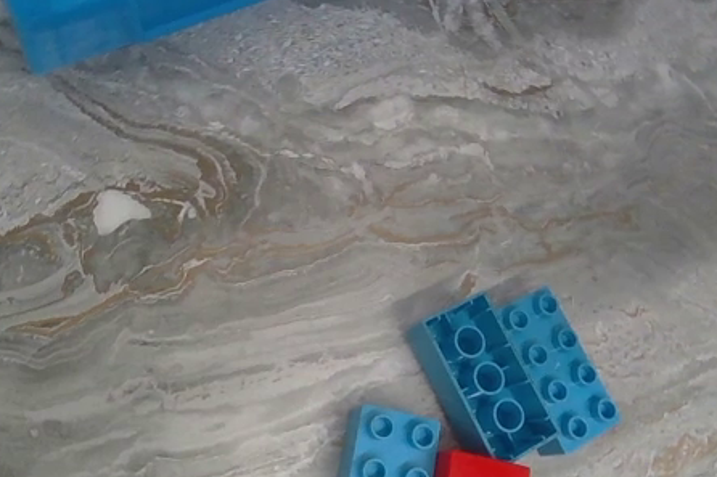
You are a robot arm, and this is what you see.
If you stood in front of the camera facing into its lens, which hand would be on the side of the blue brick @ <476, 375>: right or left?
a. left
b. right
a
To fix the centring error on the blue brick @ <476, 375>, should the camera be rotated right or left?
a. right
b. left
a
